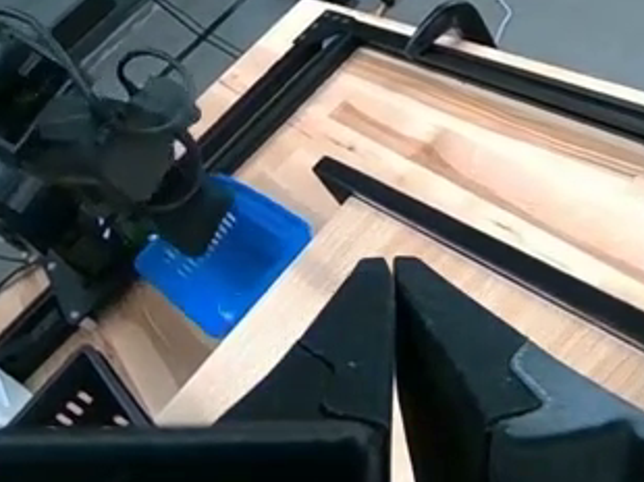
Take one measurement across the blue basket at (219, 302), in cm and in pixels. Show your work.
True size ≈ 12.5 cm
Edge pixels: (175, 302), (268, 199)
Apparent size = √((268 − 175)² + (302 − 199)²) = 139 px
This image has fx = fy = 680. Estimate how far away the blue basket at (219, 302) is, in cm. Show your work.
Depth = focal length × true size ÷ apparent size = 680 × 12.5 ÷ 139 = 61.2 cm
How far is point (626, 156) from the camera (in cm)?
50.6
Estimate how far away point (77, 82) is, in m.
0.47
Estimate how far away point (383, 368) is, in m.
0.07
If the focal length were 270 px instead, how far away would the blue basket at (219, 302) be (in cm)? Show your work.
Depth = focal length × true size ÷ apparent size = 270 × 12.5 ÷ 139 = 24.3 cm
